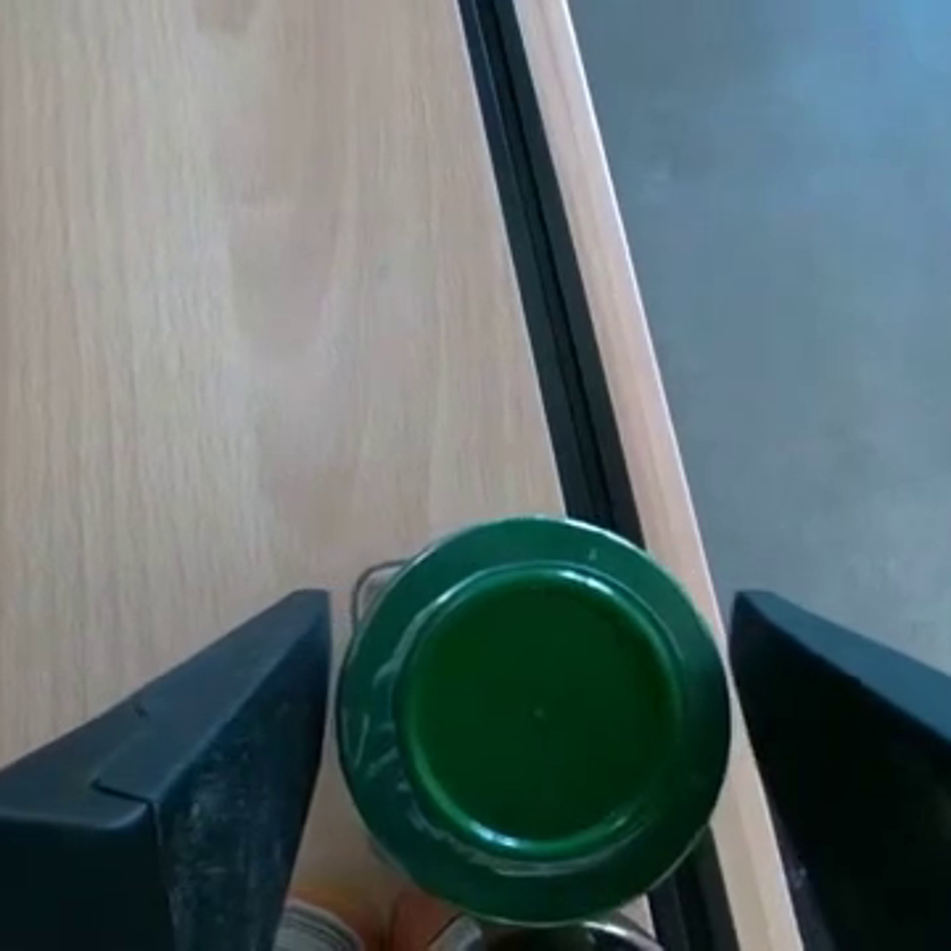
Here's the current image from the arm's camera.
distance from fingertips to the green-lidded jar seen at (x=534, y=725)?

17 millimeters

